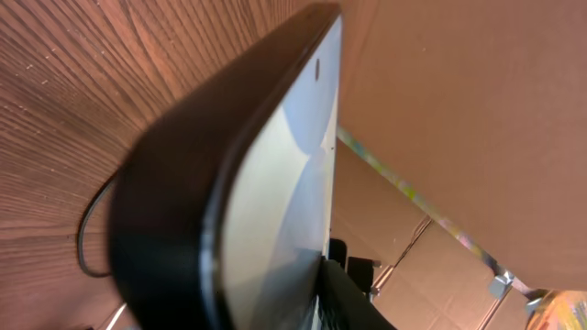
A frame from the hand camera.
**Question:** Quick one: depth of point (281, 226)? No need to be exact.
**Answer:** It's 7 centimetres away.

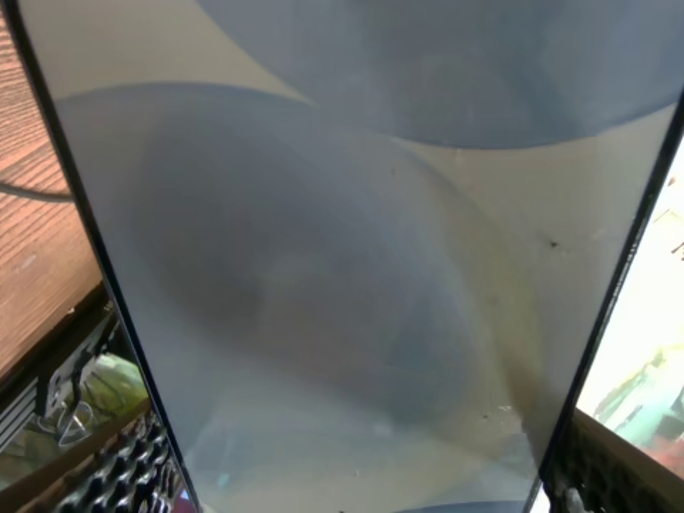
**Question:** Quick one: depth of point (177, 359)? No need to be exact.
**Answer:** It's 8 centimetres away.

